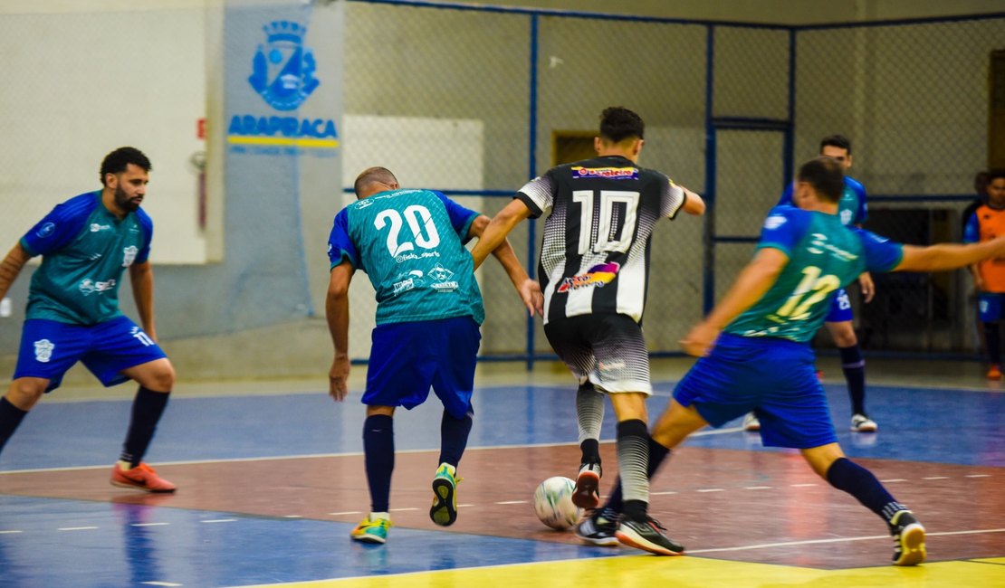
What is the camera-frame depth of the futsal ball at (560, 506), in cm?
1440.6
